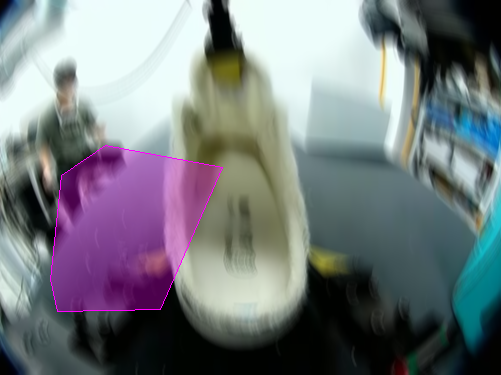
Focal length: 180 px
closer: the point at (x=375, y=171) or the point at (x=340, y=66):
the point at (x=375, y=171)
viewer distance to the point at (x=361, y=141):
40.5 centimetres
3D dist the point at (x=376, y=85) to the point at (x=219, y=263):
222.9 centimetres
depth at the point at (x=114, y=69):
102.5 centimetres
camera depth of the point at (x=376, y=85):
138.3 centimetres
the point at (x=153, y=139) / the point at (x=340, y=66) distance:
178.6 centimetres
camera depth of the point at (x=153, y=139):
39.9 centimetres
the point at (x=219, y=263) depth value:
9.2 centimetres
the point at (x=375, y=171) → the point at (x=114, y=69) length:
194.6 centimetres
